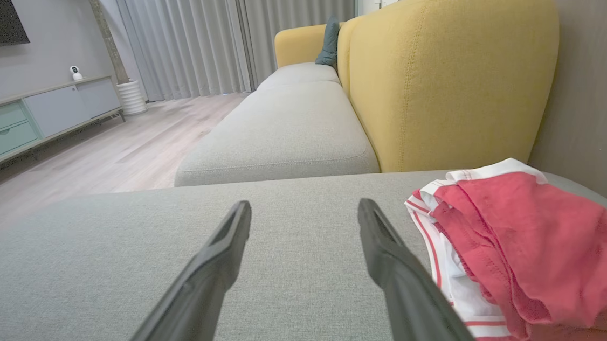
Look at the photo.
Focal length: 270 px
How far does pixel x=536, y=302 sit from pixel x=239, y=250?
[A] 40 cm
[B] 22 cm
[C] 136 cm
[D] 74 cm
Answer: [B] 22 cm
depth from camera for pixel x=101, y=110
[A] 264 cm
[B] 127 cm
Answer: [A] 264 cm
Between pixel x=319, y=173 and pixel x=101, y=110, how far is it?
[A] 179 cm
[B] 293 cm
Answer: [B] 293 cm
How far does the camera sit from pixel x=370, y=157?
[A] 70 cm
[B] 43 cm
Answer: [A] 70 cm
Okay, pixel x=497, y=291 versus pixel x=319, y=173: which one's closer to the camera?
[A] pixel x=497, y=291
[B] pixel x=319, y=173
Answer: [A] pixel x=497, y=291
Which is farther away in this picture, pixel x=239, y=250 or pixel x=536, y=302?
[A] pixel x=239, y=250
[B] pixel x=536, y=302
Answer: [B] pixel x=536, y=302
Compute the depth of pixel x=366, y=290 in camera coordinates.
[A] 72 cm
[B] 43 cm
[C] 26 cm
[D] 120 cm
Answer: [C] 26 cm
